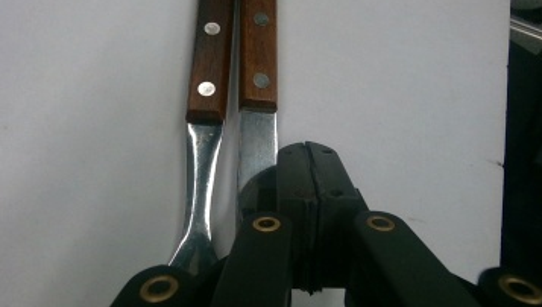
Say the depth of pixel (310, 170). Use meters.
0.087

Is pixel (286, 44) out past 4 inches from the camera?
Yes.

